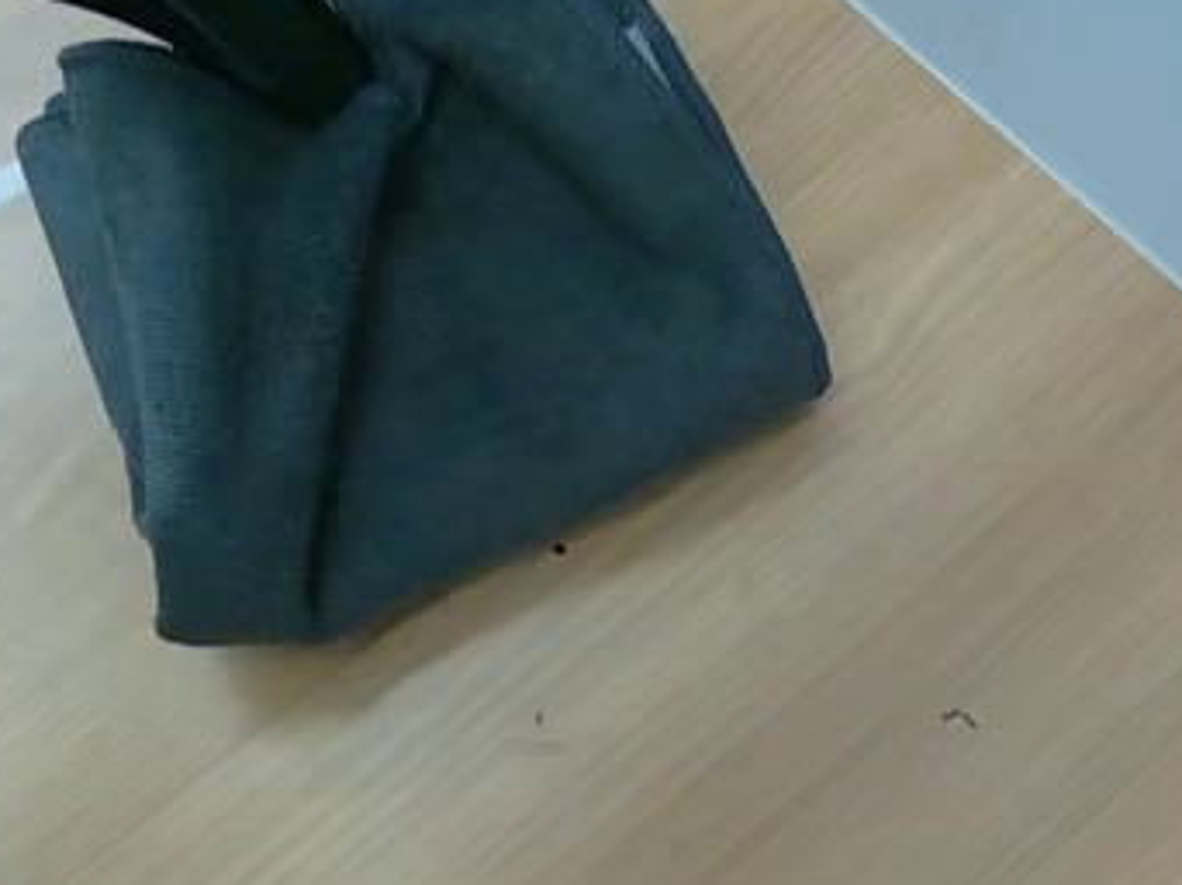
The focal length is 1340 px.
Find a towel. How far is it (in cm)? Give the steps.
Location: (433, 312)
Edges: (98, 386), (726, 133)
Apparent size = sqrt((726 - 98)**2 + (386 - 133)**2) = 677 px
Actual size ~ 18.9 cm
Depth = focal length * actual size / apparent size = 1340 * 18.9 / 677 = 37.4 cm
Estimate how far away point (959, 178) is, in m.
0.420
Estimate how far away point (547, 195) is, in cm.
38.1
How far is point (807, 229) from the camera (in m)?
0.412
